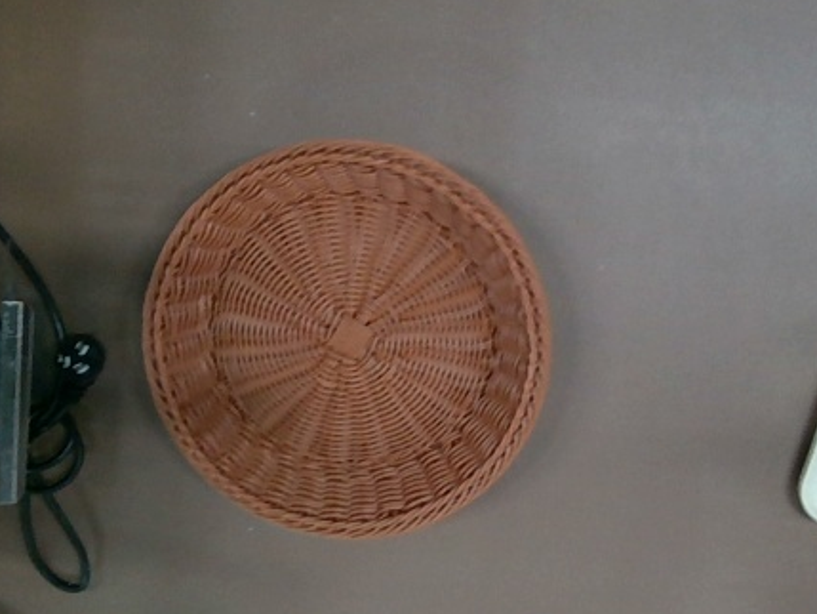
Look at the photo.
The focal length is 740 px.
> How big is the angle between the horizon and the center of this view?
79°
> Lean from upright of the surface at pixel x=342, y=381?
87°
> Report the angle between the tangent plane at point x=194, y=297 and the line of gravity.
41°
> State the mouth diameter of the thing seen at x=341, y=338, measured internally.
273 millimeters
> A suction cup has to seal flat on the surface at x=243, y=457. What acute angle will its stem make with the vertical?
51°
